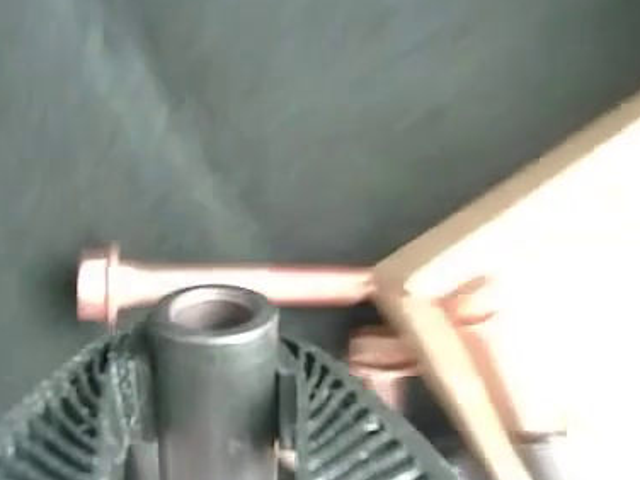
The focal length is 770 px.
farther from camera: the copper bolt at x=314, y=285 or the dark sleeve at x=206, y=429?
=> The copper bolt is further away.
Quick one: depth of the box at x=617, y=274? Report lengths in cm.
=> I'd say 24.2 cm.
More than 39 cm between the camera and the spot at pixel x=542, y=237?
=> no
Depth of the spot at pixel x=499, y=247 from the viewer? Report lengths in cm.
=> That's 19.0 cm.
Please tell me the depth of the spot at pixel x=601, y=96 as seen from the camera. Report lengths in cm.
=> It's about 25.3 cm away.
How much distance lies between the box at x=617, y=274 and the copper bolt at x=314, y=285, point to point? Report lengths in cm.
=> They're about 9.3 cm apart.
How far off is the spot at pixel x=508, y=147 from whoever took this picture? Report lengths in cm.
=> Roughly 24.6 cm.
